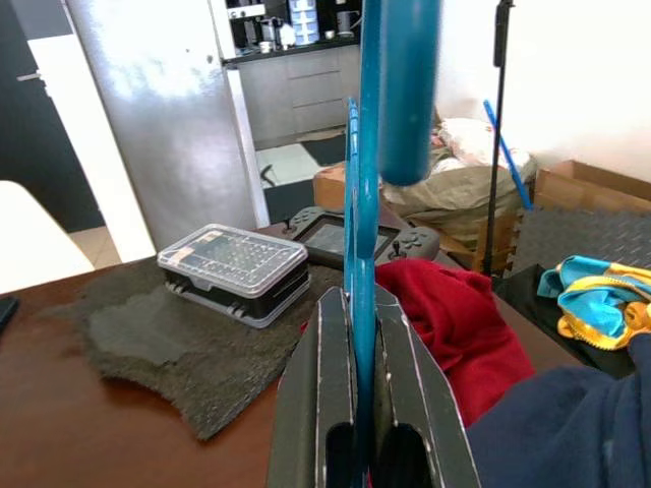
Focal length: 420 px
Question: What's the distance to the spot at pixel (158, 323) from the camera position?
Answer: approx. 42.2cm

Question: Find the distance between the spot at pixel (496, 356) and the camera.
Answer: approx. 31.1cm

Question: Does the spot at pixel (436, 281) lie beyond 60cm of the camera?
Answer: no

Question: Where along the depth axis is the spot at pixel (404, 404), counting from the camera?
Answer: approx. 6.7cm

